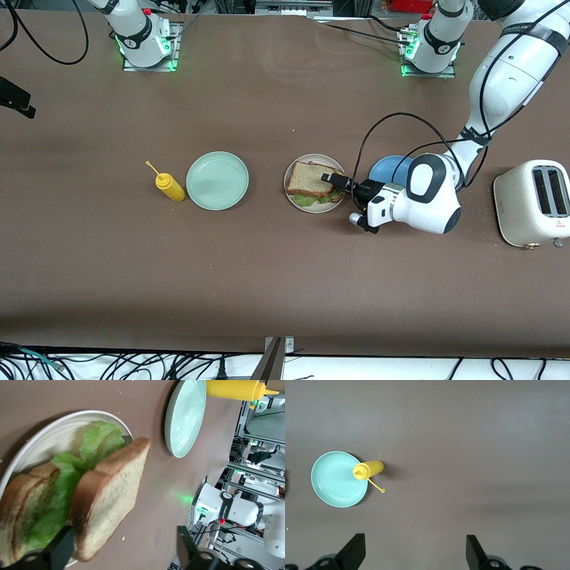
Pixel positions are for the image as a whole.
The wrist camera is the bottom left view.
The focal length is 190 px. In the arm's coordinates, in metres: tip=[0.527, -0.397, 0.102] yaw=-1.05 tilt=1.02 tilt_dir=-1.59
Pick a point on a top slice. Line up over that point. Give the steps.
Top slice: at (108, 503)
Spot straight below the gripper: (97, 514)
Gap right in the image ≈ 0.018 m
Gap up in the image ≈ -0.002 m
Image right, in the arm's axes = (cos(yaw), sin(yaw)) = (cos(-1.05), sin(-1.05)) = (0.498, -0.867)
Image up, in the arm's axes = (-sin(yaw), cos(yaw)) = (0.867, 0.498)
Move = gap right × image right + gap up × image up = 0.018 × (0.498, -0.867) + (-0.002) × (0.867, 0.498) = (0.007, -0.017) m
New position = tip + move = (0.527, -0.397) + (0.007, -0.017) = (0.534, -0.414) m
Distance to move = √(0.007² + (-0.017)²) = 0.018 m
Already lined up (within 0.02 m)? 0.018 < 0.02, so yes
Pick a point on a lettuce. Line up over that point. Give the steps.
Lettuce: at (63, 489)
Spot straight below the gripper: (97, 514)
Gap right in the image ≈ -0.010 m
Gap up in the image ≈ 0.022 m
Image right, in the arm's axes = (cos(yaw), sin(yaw)) = (cos(-1.05), sin(-1.05)) = (0.498, -0.867)
Image up, in the arm's axes = (-sin(yaw), cos(yaw)) = (0.867, 0.498)
Move = gap right × image right + gap up × image up = -0.010 × (0.498, -0.867) + 0.022 × (0.867, 0.498) = (0.014, 0.020) m
New position = tip + move = (0.527, -0.397) + (0.014, 0.020) = (0.541, -0.377) m
Distance to move = √(0.014² + 0.020²) = 0.024 m
Already lined up (within 0.02 m)? 0.024 ≥ 0.02, so no
